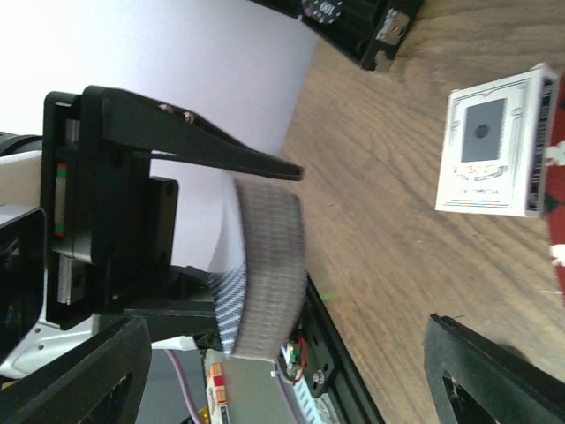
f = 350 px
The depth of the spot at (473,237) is 25.2 centimetres.
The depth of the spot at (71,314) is 15.1 centimetres.
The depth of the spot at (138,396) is 8.8 centimetres.
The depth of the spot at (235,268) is 12.3 centimetres.
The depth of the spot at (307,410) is 43.0 centimetres.
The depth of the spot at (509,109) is 21.7 centimetres.
